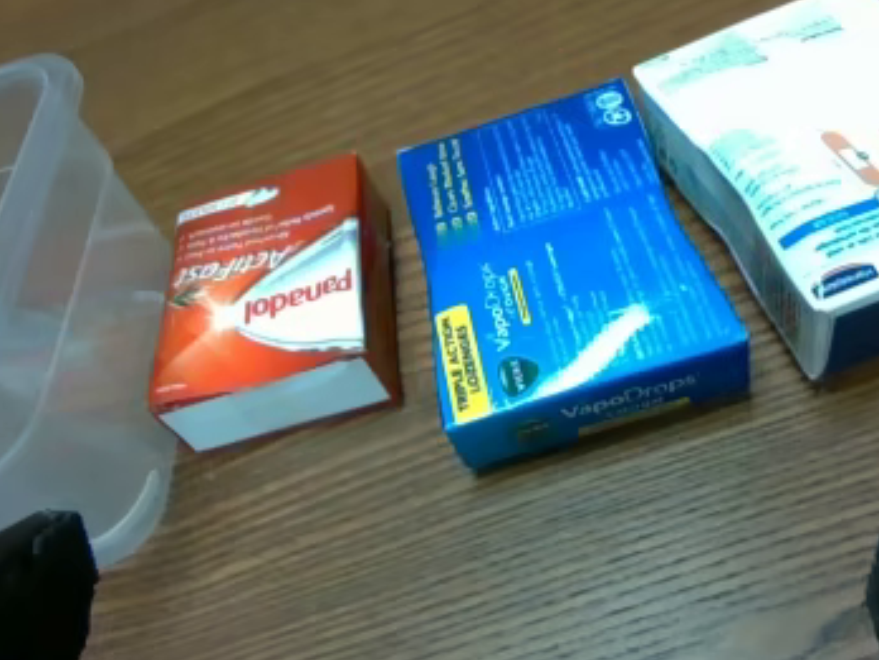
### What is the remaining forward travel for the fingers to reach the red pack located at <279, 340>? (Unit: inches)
approximately 5.6 in

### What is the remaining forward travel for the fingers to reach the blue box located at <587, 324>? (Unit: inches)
approximately 4.7 in

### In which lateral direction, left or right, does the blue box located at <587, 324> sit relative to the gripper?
right

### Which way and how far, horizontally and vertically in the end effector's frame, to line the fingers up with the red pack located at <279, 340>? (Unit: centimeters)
left: 5.8 cm, down: 5.4 cm

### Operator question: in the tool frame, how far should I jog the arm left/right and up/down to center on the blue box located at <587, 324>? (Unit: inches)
right: 1.2 in, down: 1.4 in

